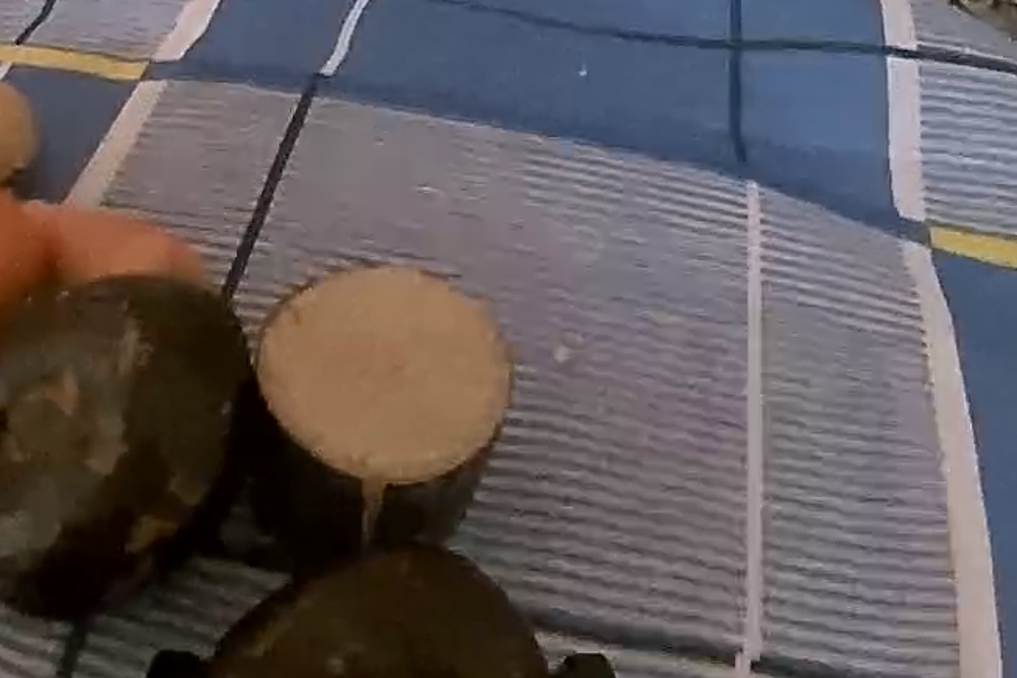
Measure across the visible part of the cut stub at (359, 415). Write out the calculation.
Physical size ≈ 3.0 cm
Edge pixels: (265, 415), (505, 415)
Size in the image = 505 − 265 = 240 px
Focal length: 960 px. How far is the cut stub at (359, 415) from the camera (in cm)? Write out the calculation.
Distance = focal length × physical size ÷ size in the image = 960 × 3.0 ÷ 240 = 12.0 cm
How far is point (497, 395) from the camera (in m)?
0.121
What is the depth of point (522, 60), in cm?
20.2
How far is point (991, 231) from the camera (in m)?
0.176
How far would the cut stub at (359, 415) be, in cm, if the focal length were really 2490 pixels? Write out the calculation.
Distance = focal length × physical size ÷ size in the image = 2490 × 3.0 ÷ 240 = 31.1 cm
